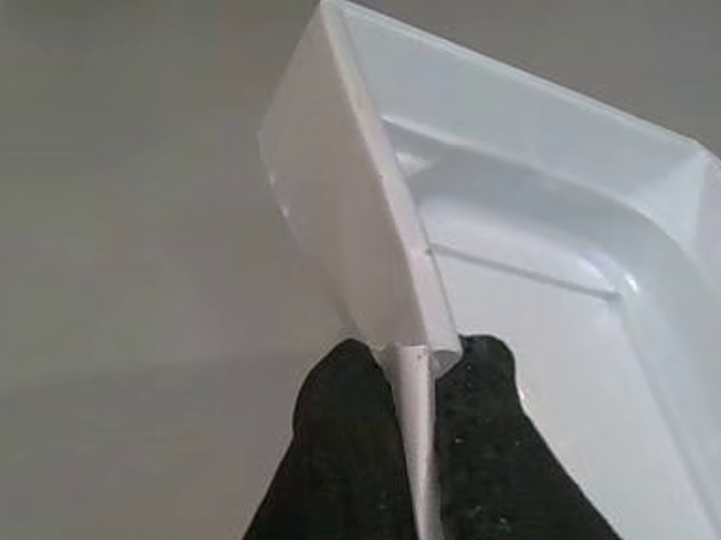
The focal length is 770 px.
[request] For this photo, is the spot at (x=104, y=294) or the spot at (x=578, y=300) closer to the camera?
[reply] the spot at (x=578, y=300)
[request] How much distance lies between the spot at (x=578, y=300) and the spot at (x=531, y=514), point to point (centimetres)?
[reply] 12.9 centimeters
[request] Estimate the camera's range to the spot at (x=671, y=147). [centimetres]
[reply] 18.5 centimeters
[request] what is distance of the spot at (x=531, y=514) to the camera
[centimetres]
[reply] 6.2 centimeters
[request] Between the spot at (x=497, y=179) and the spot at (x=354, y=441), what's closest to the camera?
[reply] the spot at (x=354, y=441)
